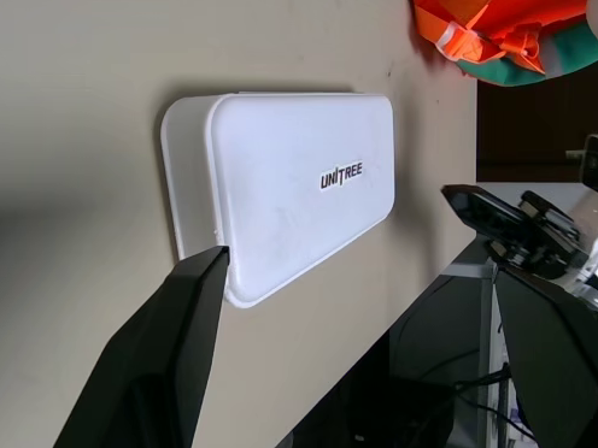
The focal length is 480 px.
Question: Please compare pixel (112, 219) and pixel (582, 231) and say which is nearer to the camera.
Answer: pixel (112, 219)

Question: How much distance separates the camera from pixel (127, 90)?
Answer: 17.0 centimetres

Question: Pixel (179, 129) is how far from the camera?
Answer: 17.5 centimetres

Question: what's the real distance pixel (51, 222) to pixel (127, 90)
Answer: 5.3 centimetres

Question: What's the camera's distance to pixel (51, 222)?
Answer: 14.8 centimetres

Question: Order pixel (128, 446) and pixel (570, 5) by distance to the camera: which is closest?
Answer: pixel (128, 446)

